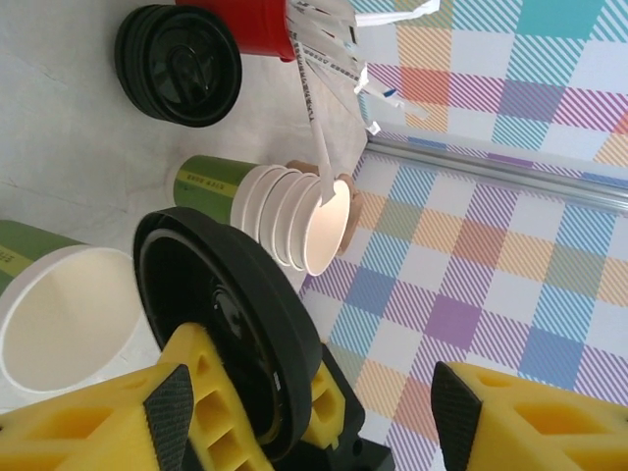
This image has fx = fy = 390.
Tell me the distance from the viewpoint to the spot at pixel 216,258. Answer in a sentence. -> The picture puts the spot at pixel 216,258 at a depth of 10.0 centimeters.
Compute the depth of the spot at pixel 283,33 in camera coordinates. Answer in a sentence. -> The camera sees the spot at pixel 283,33 at a depth of 30.5 centimeters.
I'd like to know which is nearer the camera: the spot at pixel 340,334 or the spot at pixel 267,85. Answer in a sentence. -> Measured from the camera, the closer of the spot at pixel 340,334 and the spot at pixel 267,85 is the spot at pixel 267,85.
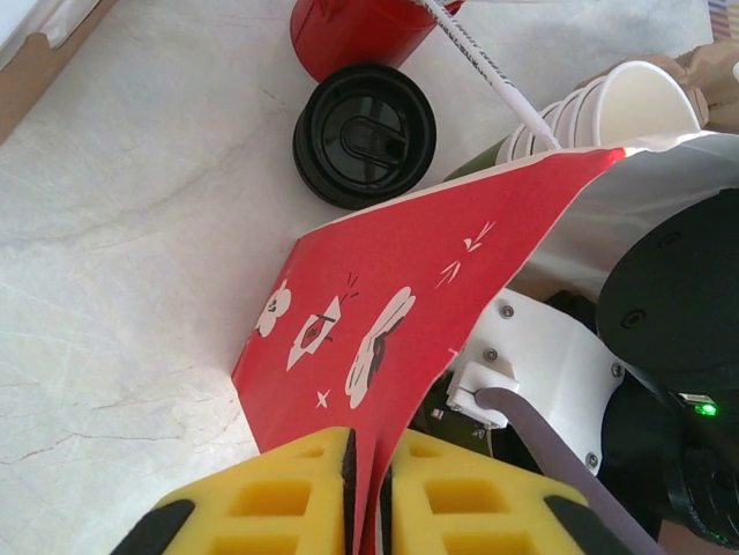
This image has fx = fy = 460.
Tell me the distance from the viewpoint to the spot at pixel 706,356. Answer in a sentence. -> The picture puts the spot at pixel 706,356 at a depth of 9.4 centimeters.
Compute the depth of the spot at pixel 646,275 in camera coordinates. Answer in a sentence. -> The camera sees the spot at pixel 646,275 at a depth of 12.0 centimeters.
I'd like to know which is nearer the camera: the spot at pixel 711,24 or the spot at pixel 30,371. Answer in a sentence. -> Measured from the camera, the closer of the spot at pixel 711,24 and the spot at pixel 30,371 is the spot at pixel 30,371.
